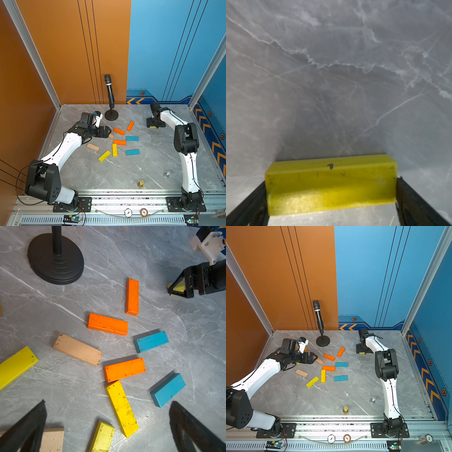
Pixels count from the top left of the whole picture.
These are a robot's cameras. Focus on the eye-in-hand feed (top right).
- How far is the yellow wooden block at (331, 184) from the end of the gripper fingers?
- My estimate: 13 millimetres.
